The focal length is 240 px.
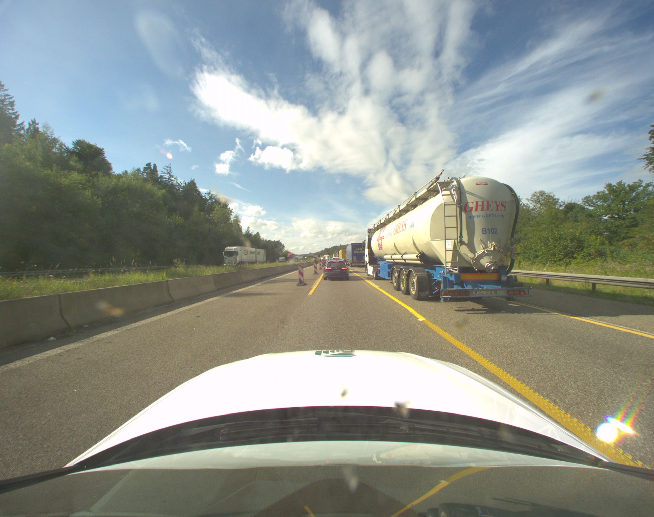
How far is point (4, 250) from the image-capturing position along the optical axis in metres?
20.3

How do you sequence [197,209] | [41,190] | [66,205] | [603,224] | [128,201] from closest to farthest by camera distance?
[41,190] < [66,205] < [128,201] < [197,209] < [603,224]

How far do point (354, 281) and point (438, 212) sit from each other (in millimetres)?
9733

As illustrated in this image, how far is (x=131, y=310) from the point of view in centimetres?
721

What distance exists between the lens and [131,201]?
3258cm

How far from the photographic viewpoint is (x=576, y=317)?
5921 mm

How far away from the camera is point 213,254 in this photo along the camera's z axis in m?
57.6

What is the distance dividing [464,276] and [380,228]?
948 cm

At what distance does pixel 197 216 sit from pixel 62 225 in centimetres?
2800

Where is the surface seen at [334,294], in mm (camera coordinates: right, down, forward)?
(110, 1577, 10309)

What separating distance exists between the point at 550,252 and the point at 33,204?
4506cm

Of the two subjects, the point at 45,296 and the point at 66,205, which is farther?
the point at 66,205

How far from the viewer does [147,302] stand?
7.94 metres

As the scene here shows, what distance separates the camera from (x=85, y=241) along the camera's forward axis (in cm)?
2686

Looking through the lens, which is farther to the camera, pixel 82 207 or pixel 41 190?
pixel 82 207

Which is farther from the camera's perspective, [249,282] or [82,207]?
[82,207]

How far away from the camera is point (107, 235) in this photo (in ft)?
101

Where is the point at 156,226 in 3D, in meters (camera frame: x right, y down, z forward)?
(-25.34, -4.41, 35.31)

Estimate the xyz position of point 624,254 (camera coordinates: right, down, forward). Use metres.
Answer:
(19.23, -0.16, 16.05)

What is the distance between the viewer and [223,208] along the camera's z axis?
60.3m

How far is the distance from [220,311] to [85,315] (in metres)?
3.00

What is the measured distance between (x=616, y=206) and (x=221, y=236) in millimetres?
101950

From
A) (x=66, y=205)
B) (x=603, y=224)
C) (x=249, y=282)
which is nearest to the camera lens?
(x=249, y=282)
